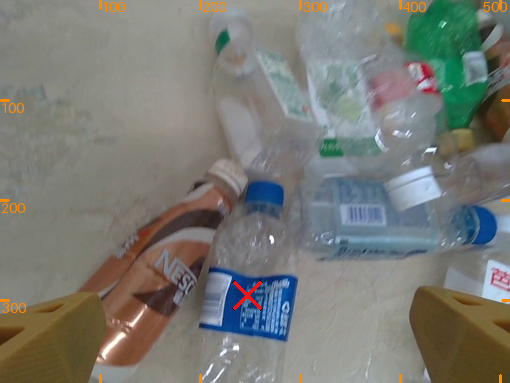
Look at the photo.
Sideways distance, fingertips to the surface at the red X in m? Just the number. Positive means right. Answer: -0.004
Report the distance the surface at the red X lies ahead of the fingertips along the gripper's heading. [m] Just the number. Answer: 0.084
